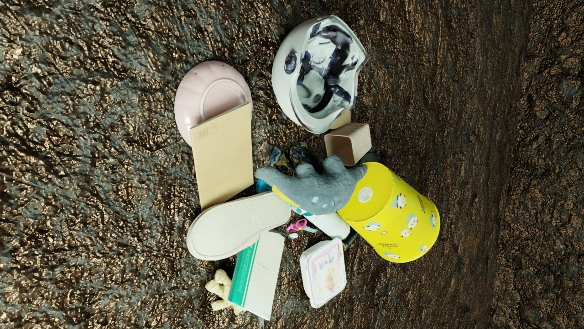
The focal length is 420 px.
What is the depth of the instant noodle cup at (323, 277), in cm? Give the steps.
Edges: (319, 242), (326, 302)
True size parallel to the image plane: about 17.0 cm
Size in pixels = sqrt((326 - 319)^2 + (302 - 242)^2) = 60 px
Distance = focal length * true size / size in pixels = 420 * 17.0 / 60 = 119.0 cm
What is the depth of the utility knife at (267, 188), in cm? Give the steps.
Edges: (256, 181), (303, 214)
True size parallel to the image plane: about 14.4 cm
Size in pixels = sqrt((303 - 256)^2 + (214 - 181)^2) = 57 px
Distance = focal length * true size / size in pixels = 420 * 14.4 / 57 = 106.1 cm
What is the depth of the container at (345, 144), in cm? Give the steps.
Edges: (324, 143), (371, 143)
True size parallel to the image plane: about 13.1 cm
Size in pixels = 371 - 324 = 47 px
Distance = focal length * true size / size in pixels = 420 * 13.1 / 47 = 117.1 cm
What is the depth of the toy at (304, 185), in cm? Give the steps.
Edges: (266, 182), (366, 166)
True size parallel to the image plane: about 24.8 cm
Size in pixels = sqrt((366 - 266)^2 + (182 - 166)^2) = 101 px
Distance = focal length * true size / size in pixels = 420 * 24.8 / 101 = 103.1 cm
